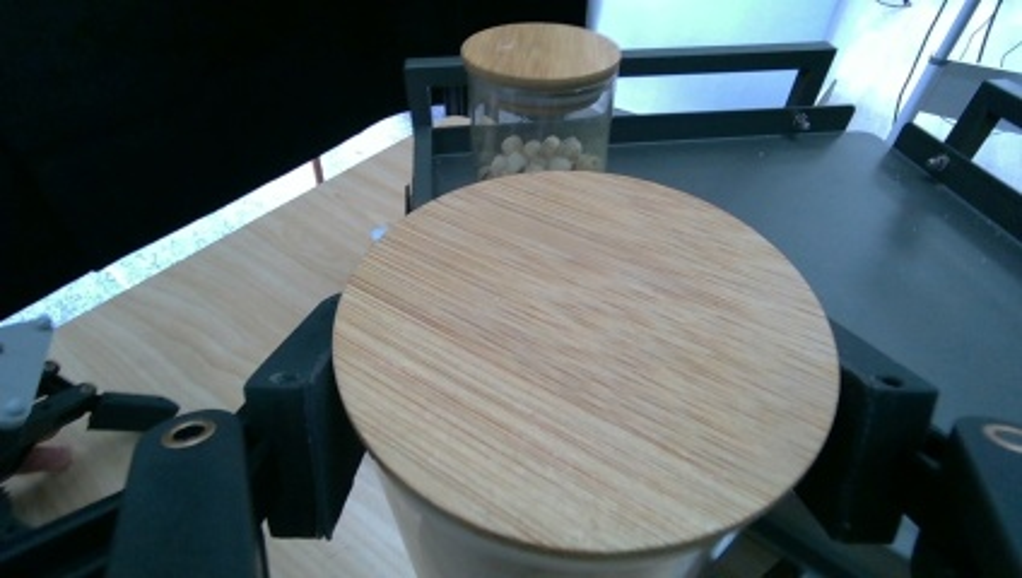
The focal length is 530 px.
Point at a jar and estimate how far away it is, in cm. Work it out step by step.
Location: (541, 66)
Endpoints: (470, 103), (614, 92)
Size in the image = √((614 − 470)² + (103 − 92)²) = 144 px
Physical size ≈ 5.4 cm
Distance from the camera = focal length × physical size / size in the image = 530 × 5.4 / 144 = 19.9 cm
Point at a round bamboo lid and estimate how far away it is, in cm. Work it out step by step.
Location: (586, 357)
Endpoints: (336, 364), (837, 364)
Size in the image = 837 − 336 = 501 px
Physical size ≈ 6.5 cm
Distance from the camera = focal length × physical size / size in the image = 530 × 6.5 / 501 = 6.9 cm
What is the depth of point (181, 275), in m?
0.38
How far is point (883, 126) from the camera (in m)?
1.86
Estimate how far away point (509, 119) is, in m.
0.19
